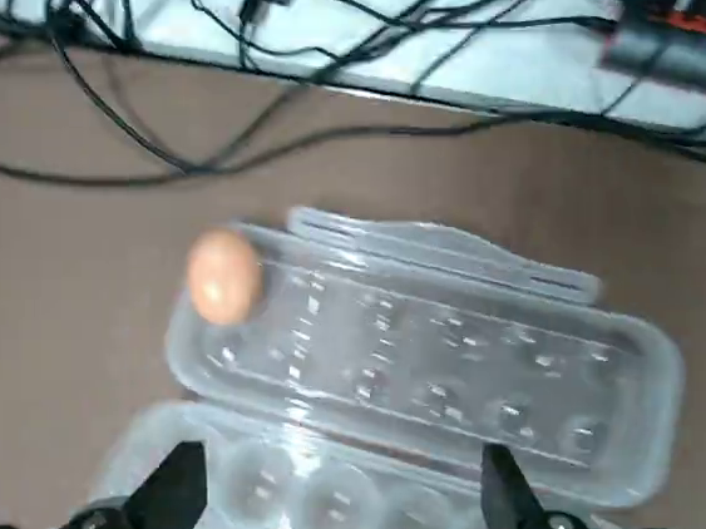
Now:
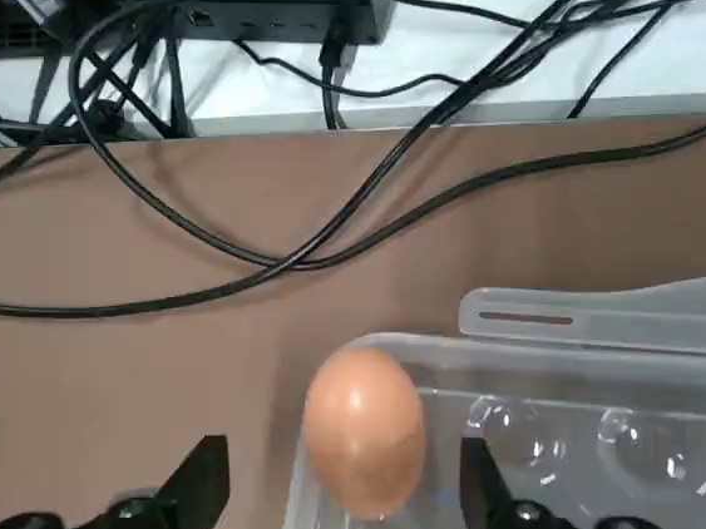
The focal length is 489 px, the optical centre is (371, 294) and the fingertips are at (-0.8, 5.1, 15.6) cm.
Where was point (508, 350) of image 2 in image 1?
[314, 245]
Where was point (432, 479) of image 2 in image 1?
[261, 311]
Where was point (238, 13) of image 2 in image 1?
out of view
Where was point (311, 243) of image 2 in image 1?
[215, 157]
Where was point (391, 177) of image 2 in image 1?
[277, 117]
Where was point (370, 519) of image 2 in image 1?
[222, 328]
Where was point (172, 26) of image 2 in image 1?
out of view
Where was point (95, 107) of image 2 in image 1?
[61, 14]
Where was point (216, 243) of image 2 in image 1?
[148, 146]
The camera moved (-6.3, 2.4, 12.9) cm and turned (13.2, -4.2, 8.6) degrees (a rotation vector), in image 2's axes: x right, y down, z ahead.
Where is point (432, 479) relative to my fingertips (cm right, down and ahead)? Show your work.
In image 1: (261, 311)
Lens distortion: small
Without the rotation = (261, 311) rotated by (-13.2, 4.2, -8.6) degrees = (307, 440)
Parallax in x = 307 - 432 = -125 px
Pixels from centre = 307 - 371 = -64 px
Depth = (focal length * move right - pixels from centre * move ahead) / parallax = (489 * (-6.3) - (-64) * 12.9) / (-125) = (-3080.7 - (-825.6)) / (-125) = -2255.1 / (-125) = 18.0 cm
Right of the camera = (x - centre x) * depth / focal length = (432 - 371) * 18.0 / 489 = 2.2 cm
Down from the camera = (y - centre y) * depth / focal length = (479 - 294) * 18.0 / 489 = 6.8 cm
From the fingertips = (right, down, depth) - fingertips = (2.2, 6.8, 18.0) - (-0.8, 5.1, 15.6) = (3.0, 1.7, 2.4) cm
Between the fingers? no
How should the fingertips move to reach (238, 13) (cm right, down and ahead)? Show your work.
In image 1: out of view, so can't triangulate
Depth ≈ 27.0 cm
Right of the camera ≈ -7.4 cm
Down from the camera ≈ -15.7 cm
From the fingertips = (right, down, depth) - fingertips = (-7.4, -15.7, 27.0) - (-0.8, 5.1, 15.6) = (-6.6, -20.8, 11.4) cm
Between the fingers? no
